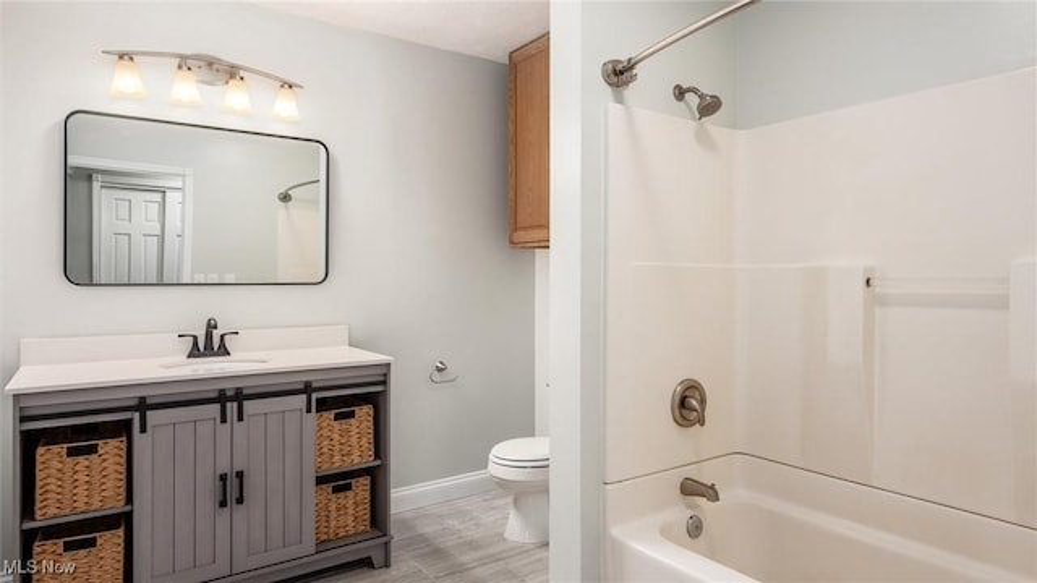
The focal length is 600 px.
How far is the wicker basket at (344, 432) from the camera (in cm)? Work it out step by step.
Opposite edges: (346, 405), (346, 468)
Actual size ≈ 27.1 cm
Size in the image = 468 - 405 = 63 px
Distance = focal length * actual size / size in the image = 600 * 27.1 / 63 = 258.1 cm
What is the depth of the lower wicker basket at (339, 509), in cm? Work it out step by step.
Opposite edges: (343, 480), (343, 538)
Actual size ≈ 25.6 cm
Size in the image = 538 - 480 = 58 px
Distance = focal length * actual size / size in the image = 600 * 25.6 / 58 = 264.8 cm
